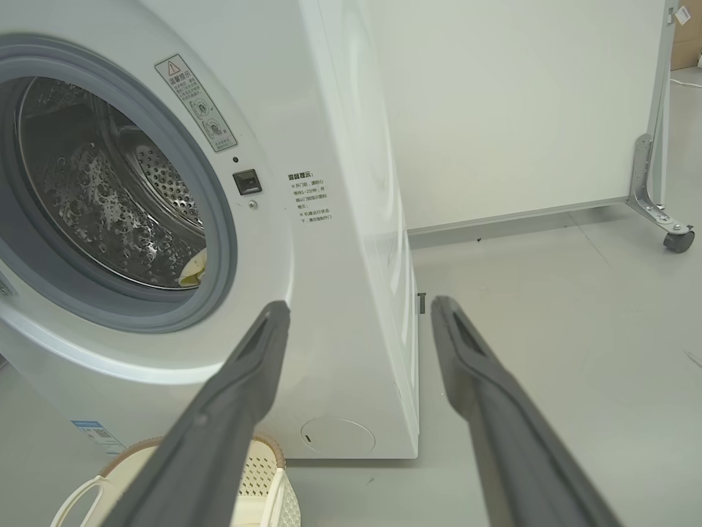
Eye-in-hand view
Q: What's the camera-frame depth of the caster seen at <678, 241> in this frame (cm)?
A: 77.8
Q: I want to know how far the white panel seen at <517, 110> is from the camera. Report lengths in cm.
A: 81.2
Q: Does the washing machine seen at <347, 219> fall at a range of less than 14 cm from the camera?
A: No
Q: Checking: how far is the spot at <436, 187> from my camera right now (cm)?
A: 92.8
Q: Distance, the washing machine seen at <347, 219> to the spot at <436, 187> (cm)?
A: 66.5
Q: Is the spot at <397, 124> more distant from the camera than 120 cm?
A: No
